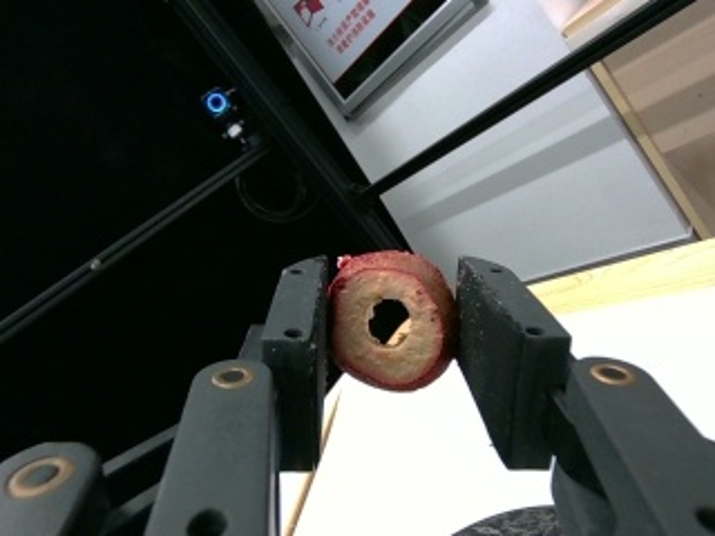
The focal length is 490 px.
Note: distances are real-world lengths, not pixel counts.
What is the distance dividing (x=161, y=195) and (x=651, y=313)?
50.22 inches

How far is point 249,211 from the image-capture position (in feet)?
4.956

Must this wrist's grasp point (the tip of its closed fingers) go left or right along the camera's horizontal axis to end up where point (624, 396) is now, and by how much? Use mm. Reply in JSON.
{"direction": "right", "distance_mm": 27}

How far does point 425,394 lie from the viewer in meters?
0.474

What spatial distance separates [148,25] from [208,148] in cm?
39.7

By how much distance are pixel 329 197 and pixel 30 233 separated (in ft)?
2.655

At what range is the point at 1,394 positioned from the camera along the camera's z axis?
1.049 m

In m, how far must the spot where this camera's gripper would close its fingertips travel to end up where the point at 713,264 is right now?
0.376

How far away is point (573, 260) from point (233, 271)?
3.606 ft

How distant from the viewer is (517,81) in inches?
55.17

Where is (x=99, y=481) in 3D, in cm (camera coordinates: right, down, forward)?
(-2.9, 2.4, 5.4)

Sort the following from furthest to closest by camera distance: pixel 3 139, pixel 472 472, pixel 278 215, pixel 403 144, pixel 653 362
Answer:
pixel 403 144, pixel 278 215, pixel 3 139, pixel 472 472, pixel 653 362

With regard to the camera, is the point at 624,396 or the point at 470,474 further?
the point at 470,474

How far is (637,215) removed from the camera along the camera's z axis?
1.438 meters

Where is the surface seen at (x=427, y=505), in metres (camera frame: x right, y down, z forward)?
(0.050, 0.168, 0.343)

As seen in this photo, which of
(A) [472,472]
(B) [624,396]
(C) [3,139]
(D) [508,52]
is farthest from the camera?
(D) [508,52]

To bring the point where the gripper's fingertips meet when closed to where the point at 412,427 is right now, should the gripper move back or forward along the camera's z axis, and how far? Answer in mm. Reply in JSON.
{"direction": "forward", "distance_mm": 327}

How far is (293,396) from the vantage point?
7.3 cm

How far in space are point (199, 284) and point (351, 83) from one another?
0.869m

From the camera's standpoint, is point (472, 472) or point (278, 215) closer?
point (472, 472)

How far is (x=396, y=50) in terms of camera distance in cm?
153.1

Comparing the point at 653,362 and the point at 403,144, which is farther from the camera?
the point at 403,144

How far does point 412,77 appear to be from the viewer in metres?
1.566

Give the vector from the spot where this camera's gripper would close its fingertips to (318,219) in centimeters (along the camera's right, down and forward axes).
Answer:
(-14.1, -17.0, 153.4)

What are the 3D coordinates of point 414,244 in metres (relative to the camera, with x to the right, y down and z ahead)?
(0.226, -0.094, 1.943)

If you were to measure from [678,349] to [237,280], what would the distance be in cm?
126.6

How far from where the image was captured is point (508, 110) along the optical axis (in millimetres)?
1133
